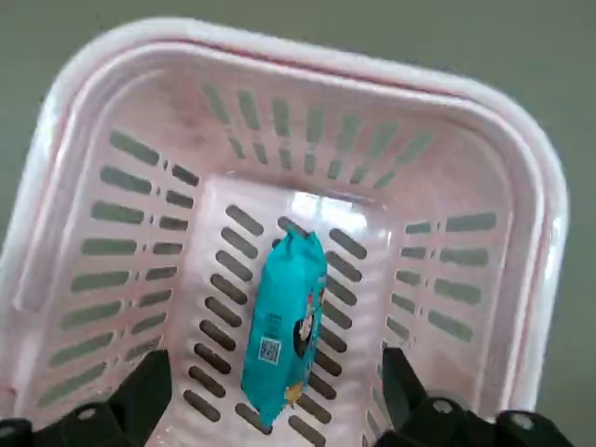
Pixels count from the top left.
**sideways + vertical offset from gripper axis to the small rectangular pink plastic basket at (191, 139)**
left by 6 cm; up by 10 cm

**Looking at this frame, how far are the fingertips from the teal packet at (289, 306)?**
7 cm

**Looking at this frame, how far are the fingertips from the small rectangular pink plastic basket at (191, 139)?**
13 cm

